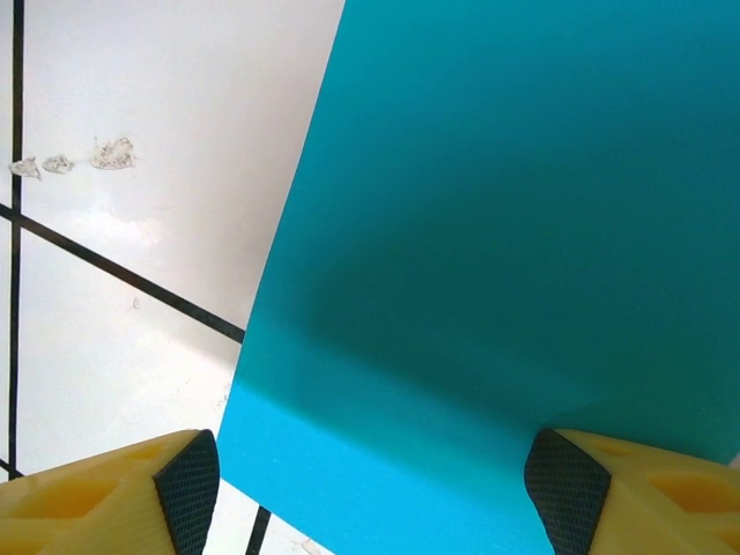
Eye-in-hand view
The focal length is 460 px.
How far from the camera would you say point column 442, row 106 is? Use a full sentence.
Relative to the camera, point column 442, row 106 sits at a depth of 8.2 centimetres.
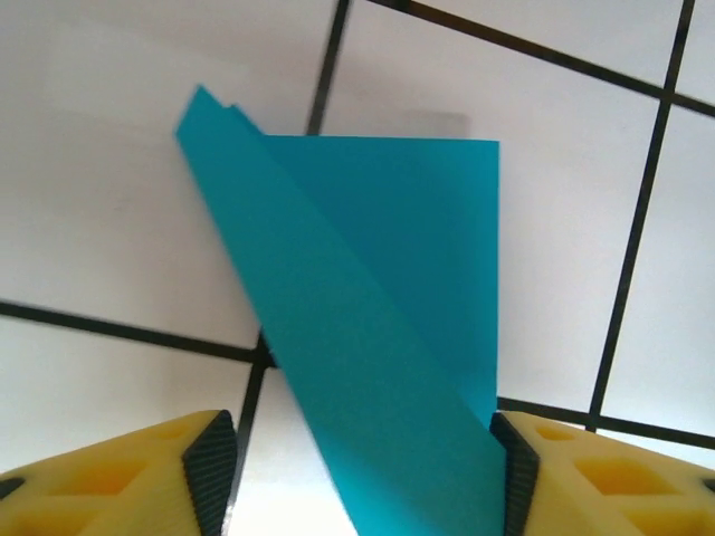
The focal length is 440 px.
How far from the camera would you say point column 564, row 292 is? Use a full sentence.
Relative to the camera, point column 564, row 292 sits at a depth of 12.8 centimetres.
